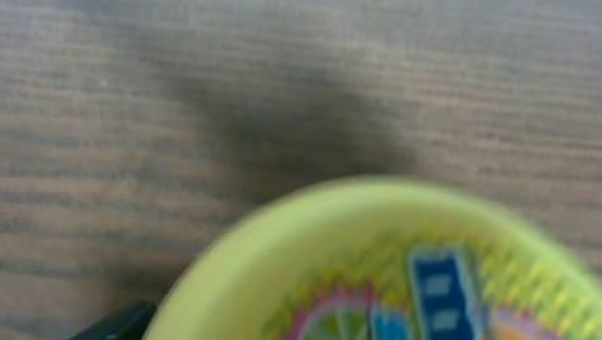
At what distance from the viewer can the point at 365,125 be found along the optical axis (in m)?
0.158

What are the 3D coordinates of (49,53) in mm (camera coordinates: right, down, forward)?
(-92, -43, 157)

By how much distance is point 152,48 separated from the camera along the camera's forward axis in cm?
16.3

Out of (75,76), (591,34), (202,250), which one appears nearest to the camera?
(202,250)

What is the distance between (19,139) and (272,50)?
9.4 cm

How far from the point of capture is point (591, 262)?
0.470 feet

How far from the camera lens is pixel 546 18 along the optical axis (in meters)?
0.198

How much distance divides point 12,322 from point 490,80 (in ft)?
0.621

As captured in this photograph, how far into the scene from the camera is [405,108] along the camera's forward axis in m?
0.164

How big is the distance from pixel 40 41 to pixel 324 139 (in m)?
0.112

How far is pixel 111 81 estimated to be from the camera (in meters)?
0.154

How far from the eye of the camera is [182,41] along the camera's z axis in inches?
6.54

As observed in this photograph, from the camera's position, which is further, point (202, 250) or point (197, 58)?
point (197, 58)

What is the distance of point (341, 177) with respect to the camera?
0.148 meters

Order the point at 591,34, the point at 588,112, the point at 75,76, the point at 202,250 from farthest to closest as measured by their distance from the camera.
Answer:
the point at 591,34, the point at 588,112, the point at 75,76, the point at 202,250

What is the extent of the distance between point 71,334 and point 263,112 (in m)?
0.092

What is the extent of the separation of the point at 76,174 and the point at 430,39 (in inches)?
5.87

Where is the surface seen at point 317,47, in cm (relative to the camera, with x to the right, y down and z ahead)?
(0.7, -5.0, 17.3)

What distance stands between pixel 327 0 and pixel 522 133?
3.95 inches

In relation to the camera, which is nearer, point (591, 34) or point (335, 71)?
point (335, 71)

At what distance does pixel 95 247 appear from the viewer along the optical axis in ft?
0.418

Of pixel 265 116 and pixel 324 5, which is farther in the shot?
pixel 324 5

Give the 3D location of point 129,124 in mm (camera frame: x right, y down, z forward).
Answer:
(-59, -16, 147)
